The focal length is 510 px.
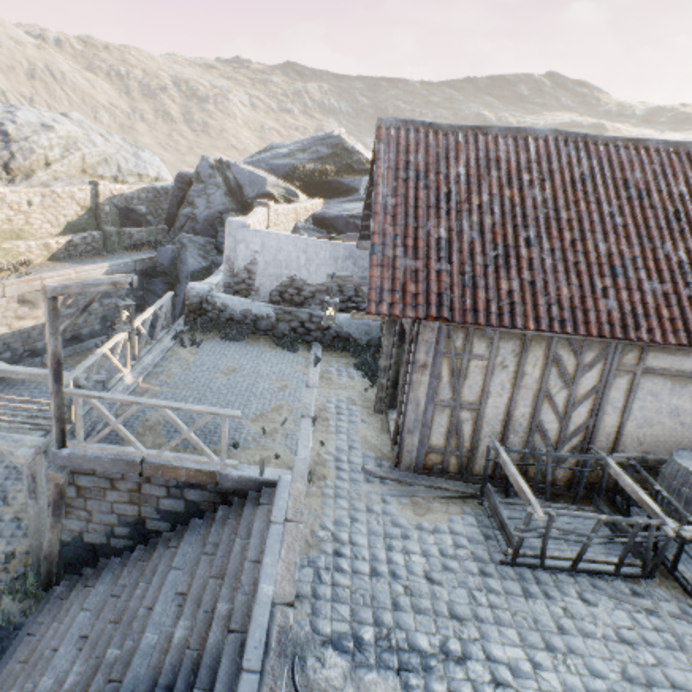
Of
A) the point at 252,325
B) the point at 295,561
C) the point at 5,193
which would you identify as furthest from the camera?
the point at 5,193

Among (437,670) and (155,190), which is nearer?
(437,670)

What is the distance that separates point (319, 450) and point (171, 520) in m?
2.92

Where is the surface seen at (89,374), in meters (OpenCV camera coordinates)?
(-5.01, 0.55, 9.46)

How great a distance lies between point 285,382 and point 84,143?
26.1 m

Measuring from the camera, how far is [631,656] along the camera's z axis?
6.62 m

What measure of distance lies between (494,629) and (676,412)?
4787 millimetres

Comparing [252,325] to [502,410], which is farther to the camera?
[252,325]

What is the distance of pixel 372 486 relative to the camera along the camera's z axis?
8.89 m

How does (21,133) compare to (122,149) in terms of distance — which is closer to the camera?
(21,133)

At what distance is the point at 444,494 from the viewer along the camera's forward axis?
8891mm

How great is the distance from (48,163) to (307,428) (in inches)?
966

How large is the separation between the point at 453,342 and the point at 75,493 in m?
7.15

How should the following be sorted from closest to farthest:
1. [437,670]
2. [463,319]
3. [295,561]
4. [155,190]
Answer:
[437,670]
[295,561]
[463,319]
[155,190]

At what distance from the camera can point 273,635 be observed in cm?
597

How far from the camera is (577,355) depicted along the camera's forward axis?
8.49 m

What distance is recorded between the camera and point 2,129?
2513 cm

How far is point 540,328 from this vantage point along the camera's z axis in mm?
8166

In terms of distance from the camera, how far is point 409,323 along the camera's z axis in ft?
31.1

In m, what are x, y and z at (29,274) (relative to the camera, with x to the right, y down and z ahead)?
(-11.87, -2.66, 17.63)

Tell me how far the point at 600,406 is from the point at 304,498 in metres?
5.00

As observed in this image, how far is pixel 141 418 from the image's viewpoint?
9.83 meters

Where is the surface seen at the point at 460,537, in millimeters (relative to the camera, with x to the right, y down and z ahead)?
(1643, 2815, 8056)
